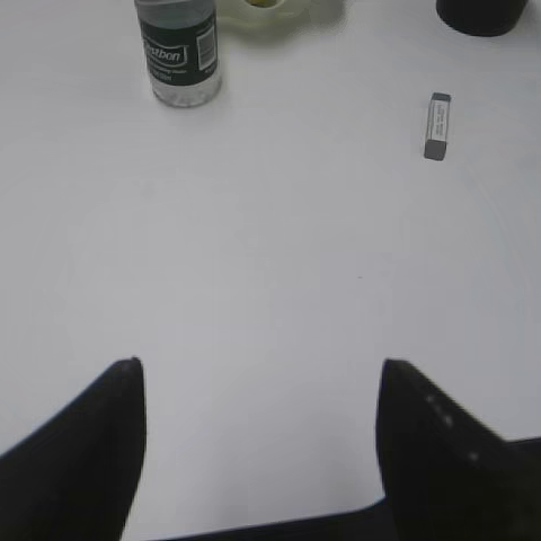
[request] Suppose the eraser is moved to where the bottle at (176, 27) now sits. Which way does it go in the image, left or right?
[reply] left
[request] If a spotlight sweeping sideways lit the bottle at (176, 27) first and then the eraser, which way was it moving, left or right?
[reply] right
